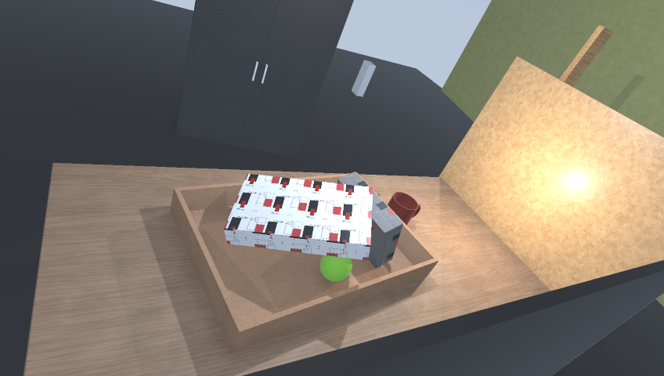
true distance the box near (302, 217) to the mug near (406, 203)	0.51 m
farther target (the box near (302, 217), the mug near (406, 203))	The mug
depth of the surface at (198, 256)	0.78 m
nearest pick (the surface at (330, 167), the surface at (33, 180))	The surface at (33, 180)
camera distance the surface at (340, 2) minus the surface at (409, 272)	1.20 m
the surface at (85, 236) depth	0.77 m
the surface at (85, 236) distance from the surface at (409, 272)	0.75 m
